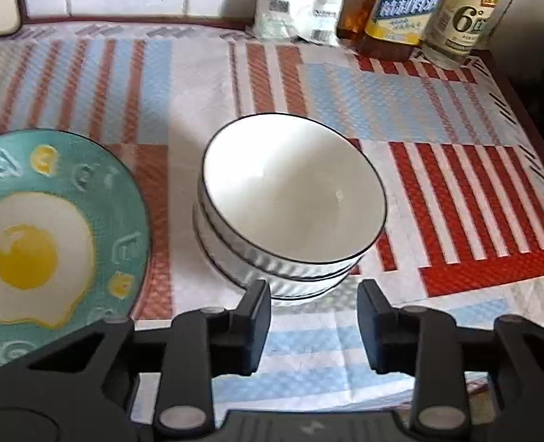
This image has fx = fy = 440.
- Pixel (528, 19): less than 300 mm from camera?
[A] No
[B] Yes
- A
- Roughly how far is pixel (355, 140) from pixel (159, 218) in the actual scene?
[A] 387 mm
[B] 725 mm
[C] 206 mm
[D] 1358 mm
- C
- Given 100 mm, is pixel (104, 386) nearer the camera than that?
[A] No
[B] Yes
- B
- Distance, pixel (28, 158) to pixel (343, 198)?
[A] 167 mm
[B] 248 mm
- B
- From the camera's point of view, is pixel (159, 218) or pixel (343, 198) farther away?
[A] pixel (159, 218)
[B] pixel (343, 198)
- A
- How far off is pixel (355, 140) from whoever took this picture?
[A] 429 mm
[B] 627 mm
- A
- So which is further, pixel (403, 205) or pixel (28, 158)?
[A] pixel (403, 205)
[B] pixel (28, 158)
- A
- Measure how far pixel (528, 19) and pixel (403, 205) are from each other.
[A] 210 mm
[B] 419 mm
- B
